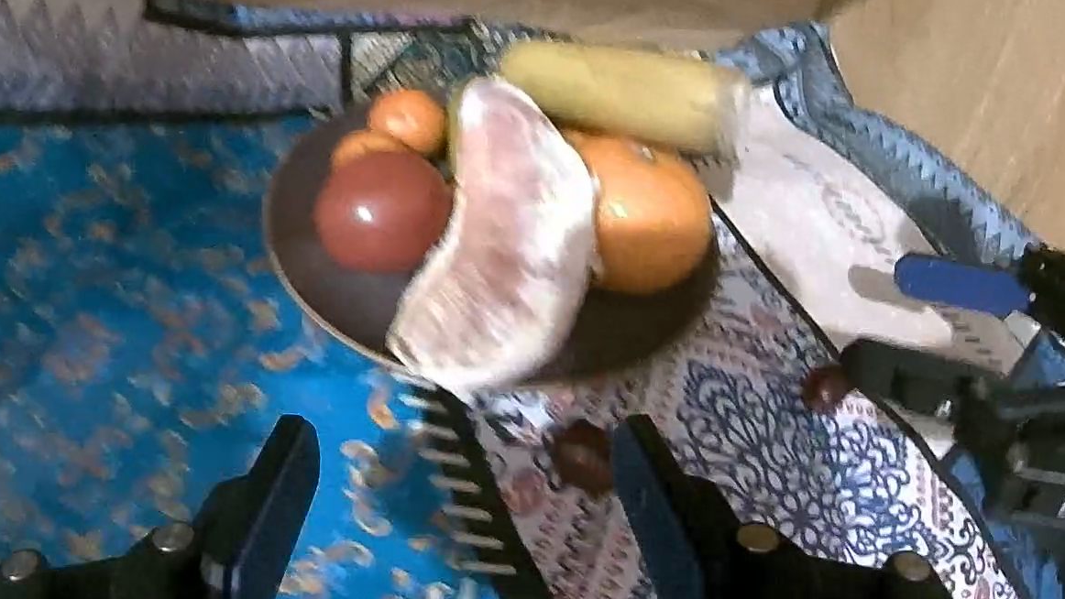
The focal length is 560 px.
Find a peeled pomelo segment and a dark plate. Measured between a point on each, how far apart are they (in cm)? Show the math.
Peeled pomelo segment: at (489, 308), depth ≈ 16.4 cm
Dark plate: at (621, 329), depth ≈ 20.4 cm
Gap in the image plane ≈ 5.2 cm
Depth gap = 20.4 - 16.4 = 4.0 cm
Total distance = √(gap in the image plane² + depth gap²) = √(5.2² + 4.0²) = 6.6 cm
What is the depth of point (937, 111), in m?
0.292
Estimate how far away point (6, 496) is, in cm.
13.8
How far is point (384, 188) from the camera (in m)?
0.191
